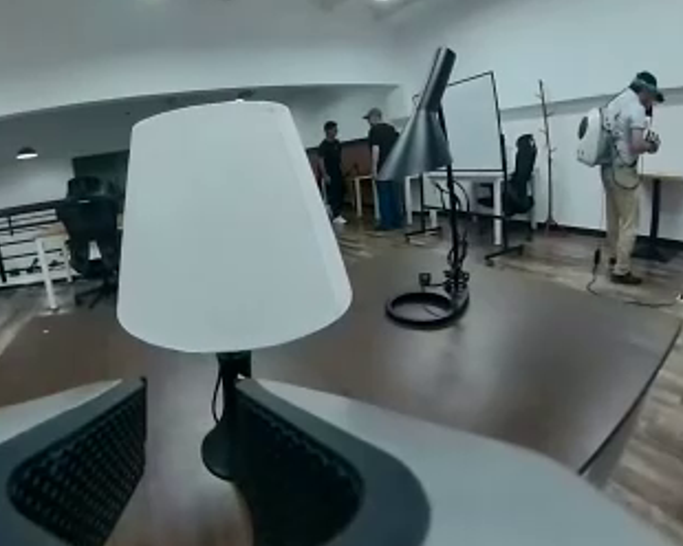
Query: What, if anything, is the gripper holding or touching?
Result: The gripper does not appear to be holding anything, although the base of the white-shaded lamp is visible near its fingers.
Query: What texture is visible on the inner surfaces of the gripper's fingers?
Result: The inner surfaces of the fingers have a dark, textured pattern of small, repeated bumps or holes.
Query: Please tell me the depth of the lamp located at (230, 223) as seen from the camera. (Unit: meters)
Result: 0.21 m
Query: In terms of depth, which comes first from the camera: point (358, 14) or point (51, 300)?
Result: point (51, 300)
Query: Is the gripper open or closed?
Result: The gripper is open, with a clear gap between its two fingers.
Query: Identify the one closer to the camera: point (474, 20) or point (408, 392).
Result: point (408, 392)
